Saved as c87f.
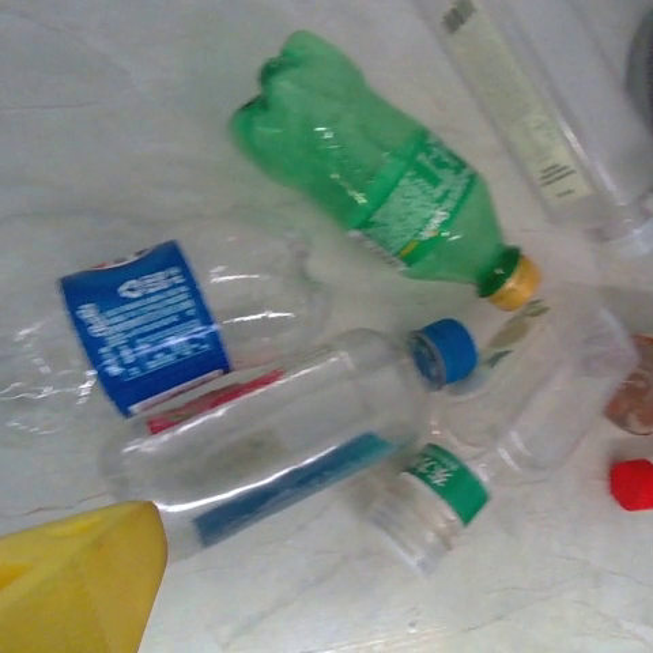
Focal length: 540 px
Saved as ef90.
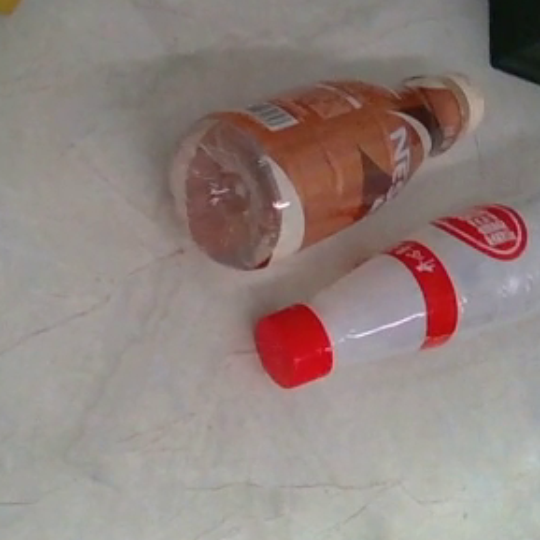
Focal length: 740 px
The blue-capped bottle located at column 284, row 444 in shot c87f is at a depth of 0.204 metres.
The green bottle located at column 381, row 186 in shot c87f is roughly 0.057 metres across.
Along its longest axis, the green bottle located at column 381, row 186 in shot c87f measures 0.145 metres.
